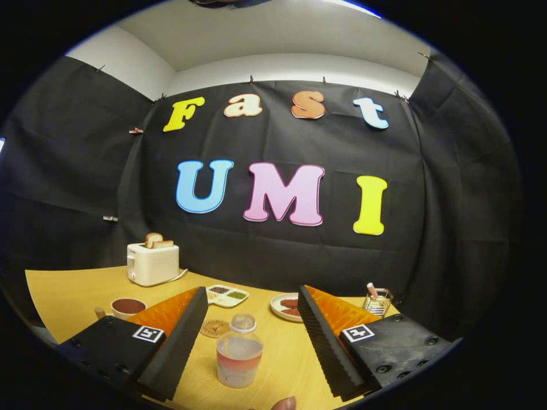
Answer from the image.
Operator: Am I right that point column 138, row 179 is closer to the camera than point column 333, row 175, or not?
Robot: no
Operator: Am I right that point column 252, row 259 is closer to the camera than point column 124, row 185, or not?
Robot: yes
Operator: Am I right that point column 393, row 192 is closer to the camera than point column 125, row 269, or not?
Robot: no
